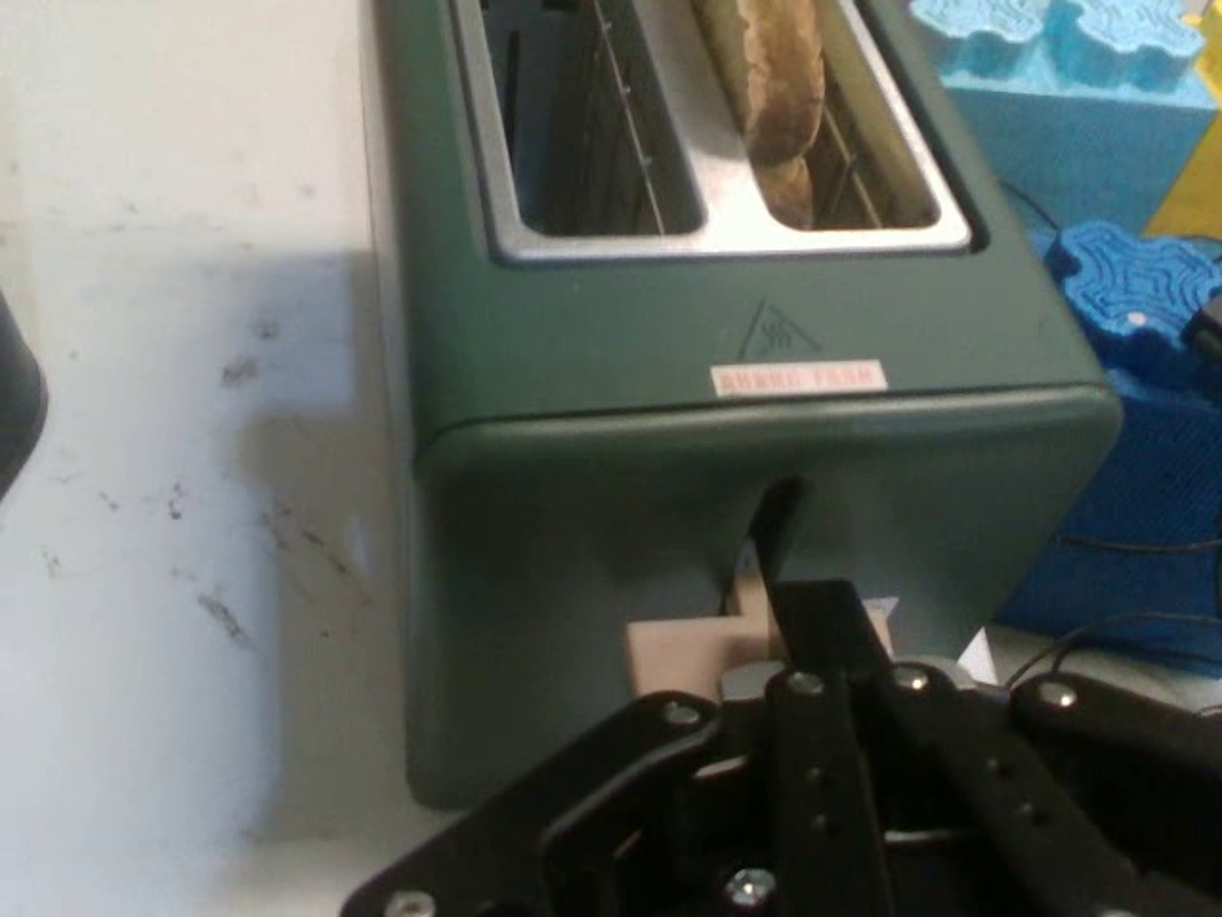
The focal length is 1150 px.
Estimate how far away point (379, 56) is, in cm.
23.0
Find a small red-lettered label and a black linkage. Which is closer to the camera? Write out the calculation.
Small red-lettered label: at (797, 379), depth ≈ 18.0 cm
Black linkage: at (821, 765), depth ≈ 11.7 cm
Depths: 11.7 < 18.0
Answer: black linkage
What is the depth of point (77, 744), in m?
0.285
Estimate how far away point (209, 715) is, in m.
0.293
